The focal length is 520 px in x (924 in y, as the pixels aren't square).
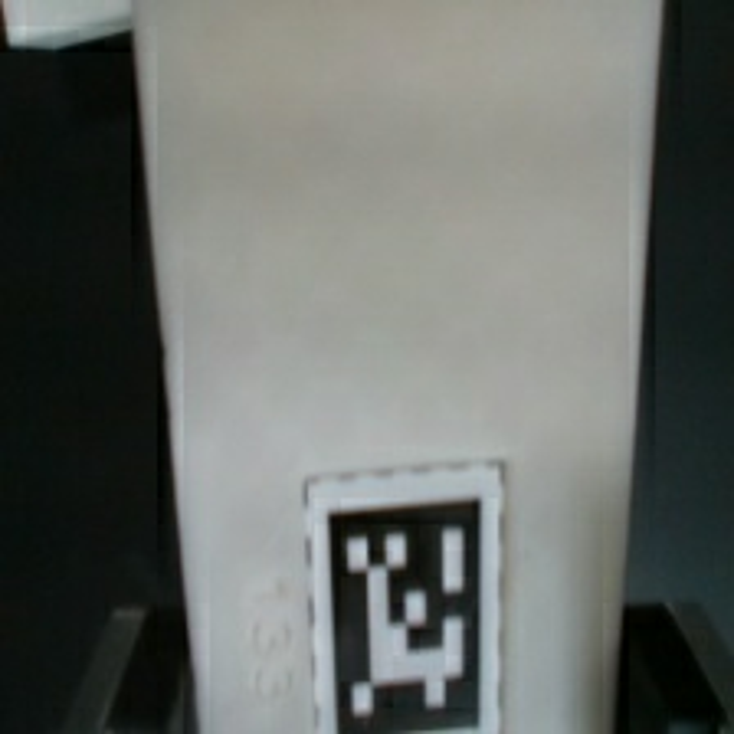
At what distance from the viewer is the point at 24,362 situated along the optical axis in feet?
0.755

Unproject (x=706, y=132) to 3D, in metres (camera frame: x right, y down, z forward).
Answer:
(0.146, -0.056, 0.227)

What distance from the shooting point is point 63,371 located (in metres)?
0.232

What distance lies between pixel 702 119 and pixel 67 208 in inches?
10.79

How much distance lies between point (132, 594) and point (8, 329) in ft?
0.286

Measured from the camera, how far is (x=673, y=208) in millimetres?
232

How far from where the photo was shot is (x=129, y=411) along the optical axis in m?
0.236

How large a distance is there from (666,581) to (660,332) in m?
0.075

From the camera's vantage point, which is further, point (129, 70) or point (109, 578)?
point (109, 578)

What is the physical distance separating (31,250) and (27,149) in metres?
0.024

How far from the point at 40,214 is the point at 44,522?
0.082 meters

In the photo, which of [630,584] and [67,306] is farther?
[630,584]

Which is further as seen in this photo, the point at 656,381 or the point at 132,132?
the point at 656,381

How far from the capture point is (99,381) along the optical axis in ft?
0.765

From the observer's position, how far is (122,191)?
0.721 feet

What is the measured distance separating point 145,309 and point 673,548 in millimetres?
261

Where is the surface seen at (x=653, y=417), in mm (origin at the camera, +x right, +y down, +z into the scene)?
(134, 15, 248)

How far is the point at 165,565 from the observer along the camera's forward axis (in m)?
0.250

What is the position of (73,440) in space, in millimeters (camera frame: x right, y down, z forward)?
(-136, 20, 237)

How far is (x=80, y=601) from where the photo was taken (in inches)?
9.88

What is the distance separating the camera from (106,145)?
0.710 ft
